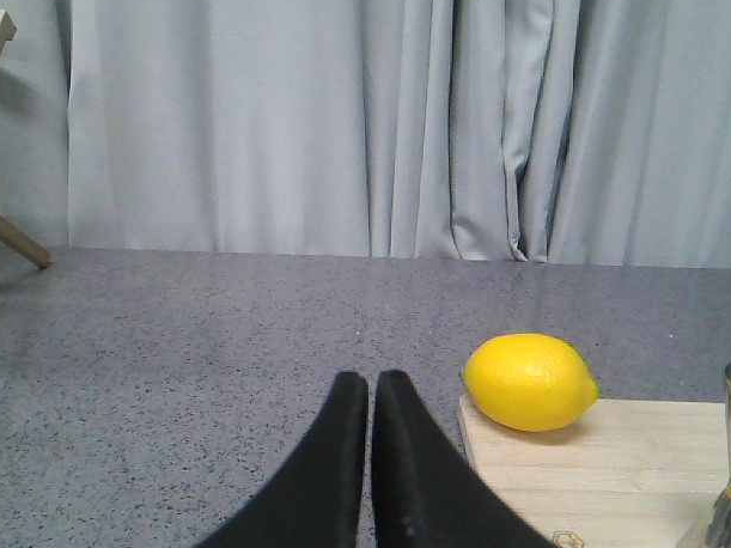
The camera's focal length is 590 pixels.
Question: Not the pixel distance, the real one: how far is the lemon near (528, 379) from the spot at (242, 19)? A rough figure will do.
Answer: about 20 in

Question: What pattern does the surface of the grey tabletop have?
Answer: A fine speckled pattern

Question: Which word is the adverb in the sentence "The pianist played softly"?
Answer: Softly

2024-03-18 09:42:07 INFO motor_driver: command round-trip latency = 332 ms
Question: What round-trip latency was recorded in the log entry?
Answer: 332 ms

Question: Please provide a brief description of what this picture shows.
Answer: The picture shows a lemon resting on a light wooden board on a speckled grey surface, with pale grey curtains behind and dark gripper fingers in the foreground.

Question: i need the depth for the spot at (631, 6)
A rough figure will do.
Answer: about 25 in

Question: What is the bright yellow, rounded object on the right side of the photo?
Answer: The bright yellow, rounded object is a lemon.

